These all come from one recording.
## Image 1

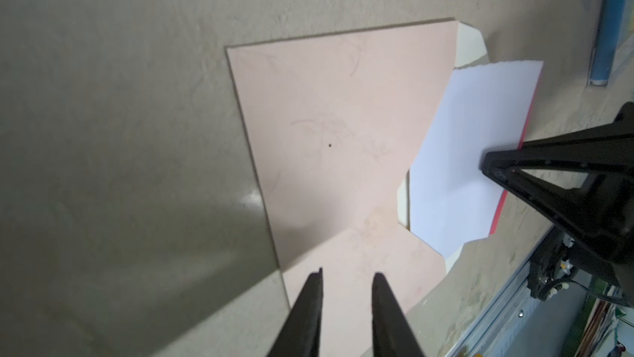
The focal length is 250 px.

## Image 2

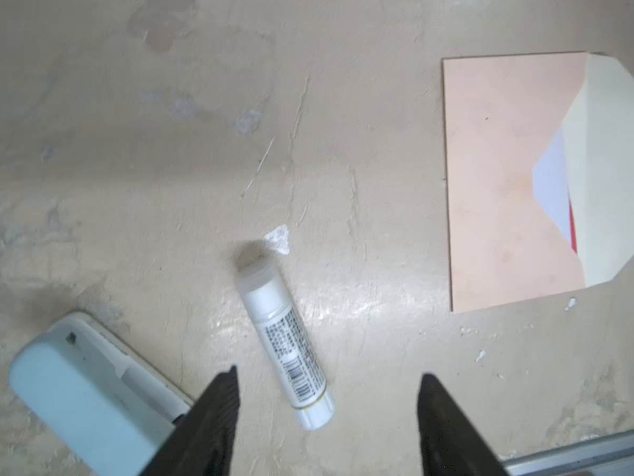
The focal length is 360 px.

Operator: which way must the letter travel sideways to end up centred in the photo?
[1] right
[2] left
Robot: 2
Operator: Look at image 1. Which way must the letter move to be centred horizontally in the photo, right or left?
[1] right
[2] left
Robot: 2
